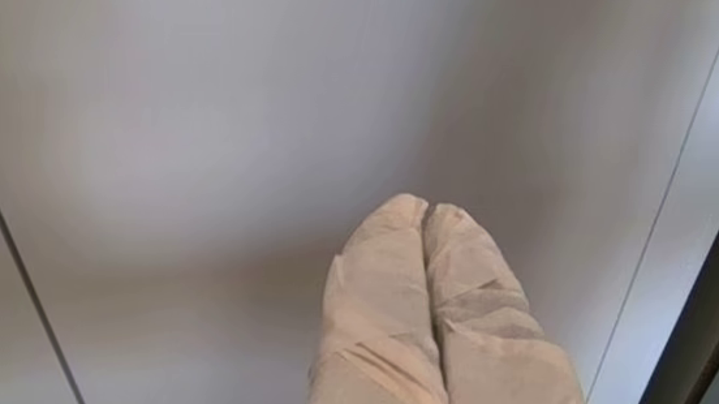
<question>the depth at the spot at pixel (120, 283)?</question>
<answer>0.546 metres</answer>
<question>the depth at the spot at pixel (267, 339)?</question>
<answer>0.629 metres</answer>
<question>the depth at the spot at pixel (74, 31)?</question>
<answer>0.417 metres</answer>
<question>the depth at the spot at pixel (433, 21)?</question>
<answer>0.475 metres</answer>
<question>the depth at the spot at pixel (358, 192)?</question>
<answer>0.548 metres</answer>
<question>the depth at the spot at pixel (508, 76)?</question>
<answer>0.518 metres</answer>
